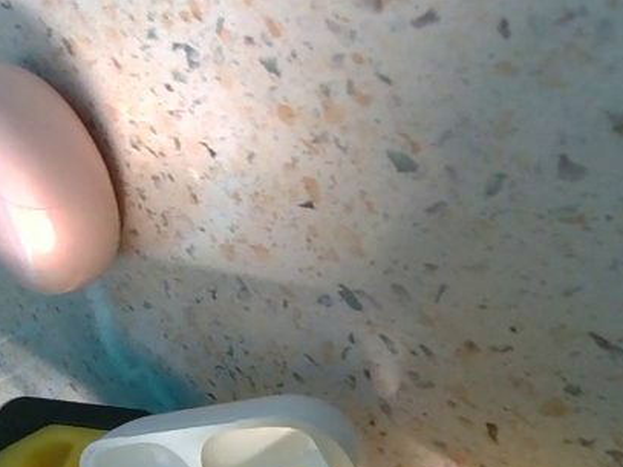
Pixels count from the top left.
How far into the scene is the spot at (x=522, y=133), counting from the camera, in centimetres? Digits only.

6.4

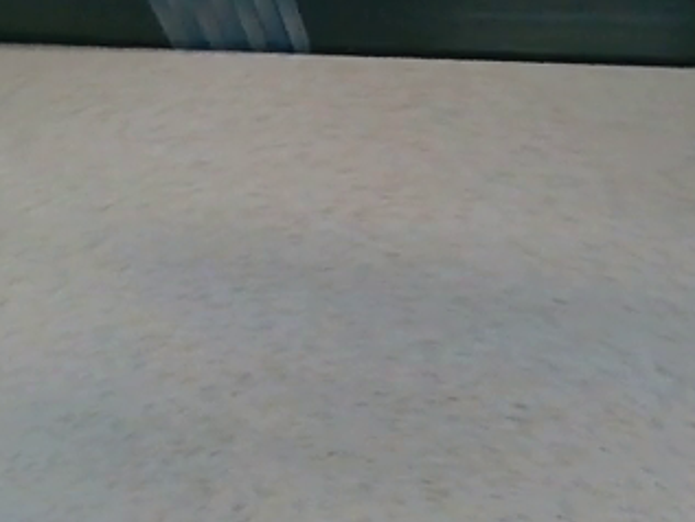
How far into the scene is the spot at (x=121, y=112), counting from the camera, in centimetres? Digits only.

69.9

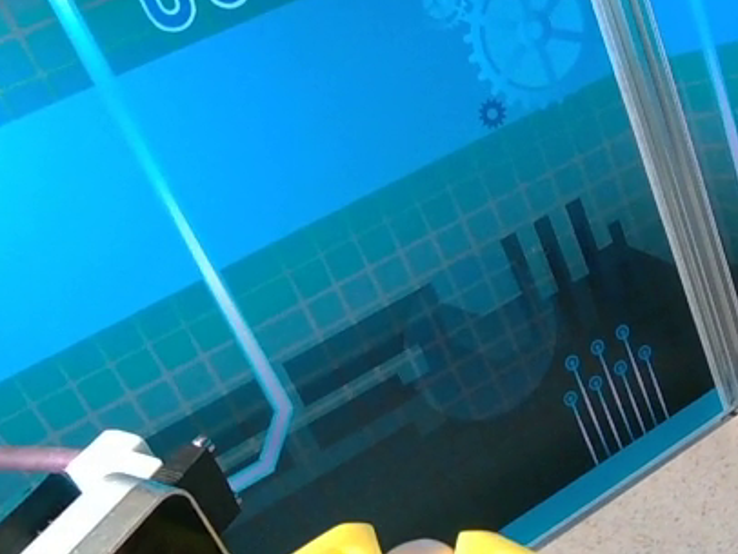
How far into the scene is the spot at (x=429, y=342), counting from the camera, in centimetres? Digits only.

75.4

